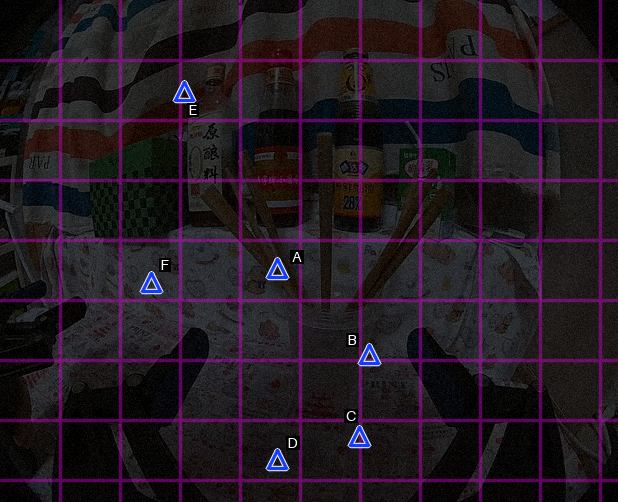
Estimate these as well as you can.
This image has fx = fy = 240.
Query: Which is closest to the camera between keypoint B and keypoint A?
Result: keypoint A
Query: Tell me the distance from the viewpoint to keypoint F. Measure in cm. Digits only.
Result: 31.4
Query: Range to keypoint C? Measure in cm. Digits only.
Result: 16.0
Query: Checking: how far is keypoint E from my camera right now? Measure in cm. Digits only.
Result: 29.6
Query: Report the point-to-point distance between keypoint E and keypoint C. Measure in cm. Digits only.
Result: 53.9
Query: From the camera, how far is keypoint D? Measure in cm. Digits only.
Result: 13.6
